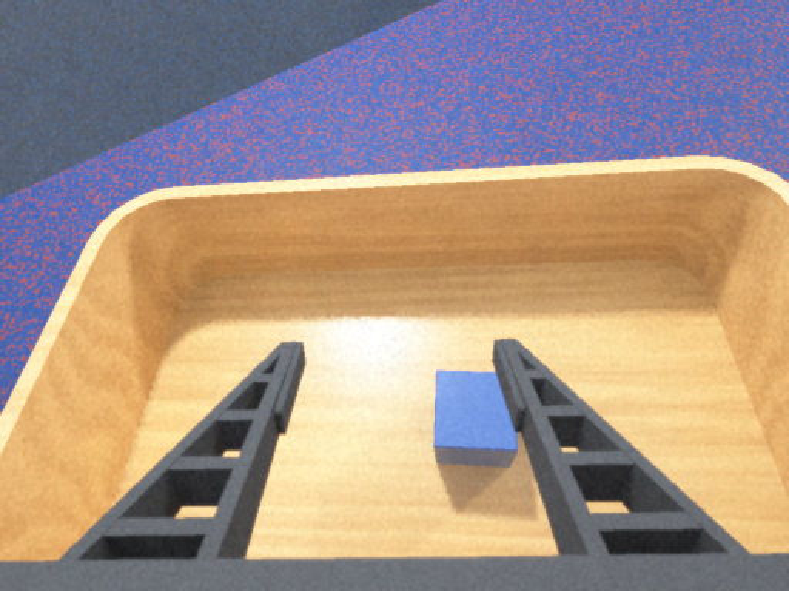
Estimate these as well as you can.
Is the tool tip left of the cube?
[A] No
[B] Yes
[B]
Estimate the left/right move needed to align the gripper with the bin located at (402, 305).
Right 0.3 cm.
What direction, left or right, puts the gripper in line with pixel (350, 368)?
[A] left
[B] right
[A]
